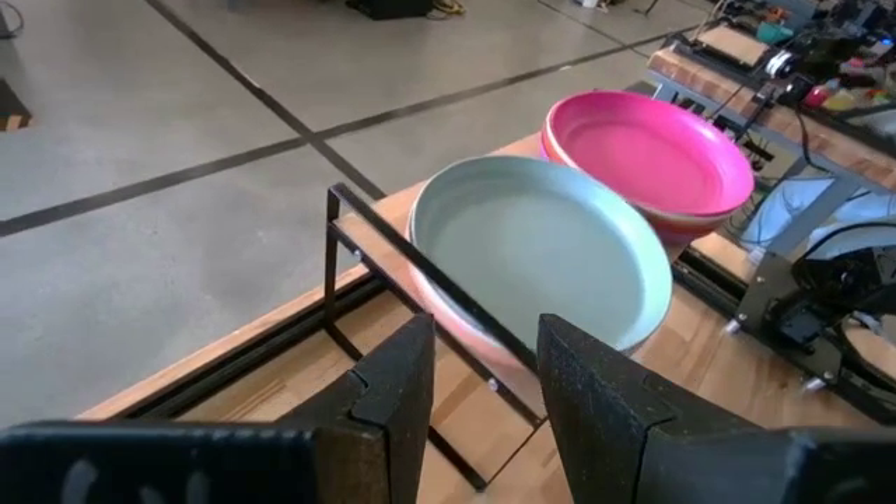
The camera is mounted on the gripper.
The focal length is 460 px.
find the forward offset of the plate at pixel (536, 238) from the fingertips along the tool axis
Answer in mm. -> 231 millimeters.
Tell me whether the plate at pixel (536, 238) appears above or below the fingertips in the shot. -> Above.
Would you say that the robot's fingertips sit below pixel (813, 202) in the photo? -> Yes.
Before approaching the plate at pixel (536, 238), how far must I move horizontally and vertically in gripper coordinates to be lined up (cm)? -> Right 5.4 centimeters; down 5.0 centimeters.
